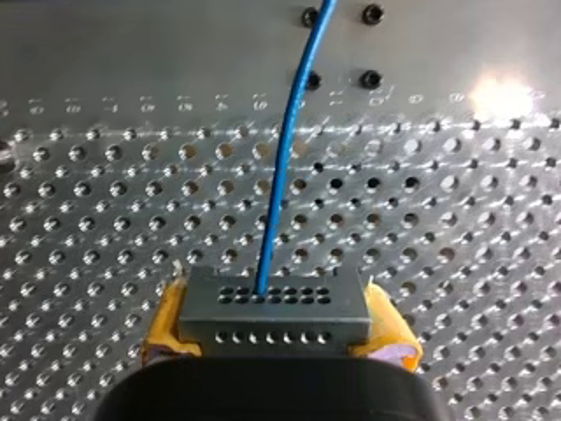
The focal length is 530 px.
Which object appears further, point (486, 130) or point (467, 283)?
point (467, 283)

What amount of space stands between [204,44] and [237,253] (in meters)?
0.113

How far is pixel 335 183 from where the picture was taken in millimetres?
291

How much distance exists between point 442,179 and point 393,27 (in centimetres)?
8.2

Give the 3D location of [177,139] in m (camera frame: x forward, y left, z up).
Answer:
(0.284, 0.055, 0.038)

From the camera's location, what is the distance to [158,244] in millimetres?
298

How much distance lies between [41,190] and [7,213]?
0.081ft

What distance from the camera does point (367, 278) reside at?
0.300 metres

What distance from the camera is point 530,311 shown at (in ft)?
0.988

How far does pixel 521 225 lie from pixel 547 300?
1.87 inches

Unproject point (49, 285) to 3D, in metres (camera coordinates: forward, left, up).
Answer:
(0.307, 0.135, -0.044)

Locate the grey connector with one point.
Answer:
(276, 307)

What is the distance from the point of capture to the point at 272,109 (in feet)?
0.913

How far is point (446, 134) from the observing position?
0.278 metres

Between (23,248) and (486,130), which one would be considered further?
(23,248)

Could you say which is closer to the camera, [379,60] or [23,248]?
[379,60]

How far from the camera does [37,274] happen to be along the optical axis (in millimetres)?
306

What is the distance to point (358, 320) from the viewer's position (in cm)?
11.7
